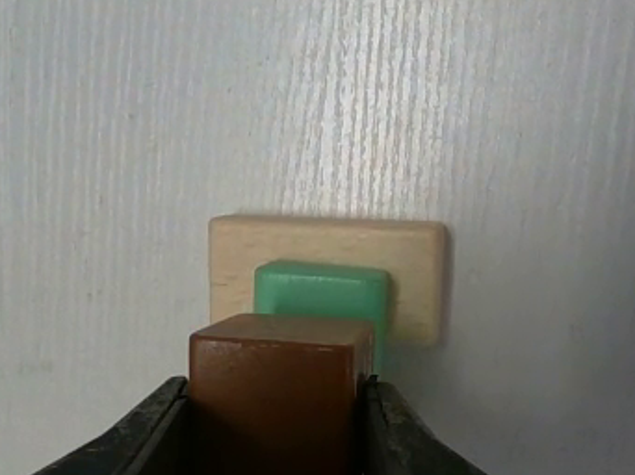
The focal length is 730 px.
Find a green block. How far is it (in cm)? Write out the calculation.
Location: (290, 286)
Opposite edges: (255, 309), (387, 320)
Span in the image = sqrt((387 - 255)^2 + (320 - 309)^2) = 132 px
True span: about 3.1 cm
Depth = focal length * true span / span in the image = 730 * 3.1 / 132 = 17.1 cm
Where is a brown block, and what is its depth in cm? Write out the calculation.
Location: (273, 379)
Opposite edges: (193, 443), (356, 453)
Span in the image = sqrt((356 - 193)^2 + (453 - 443)^2) = 163 px
True span: about 3.0 cm
Depth = focal length * true span / span in the image = 730 * 3.0 / 163 = 13.4 cm
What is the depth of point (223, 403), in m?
0.133
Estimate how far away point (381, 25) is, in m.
0.182
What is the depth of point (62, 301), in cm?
22.0
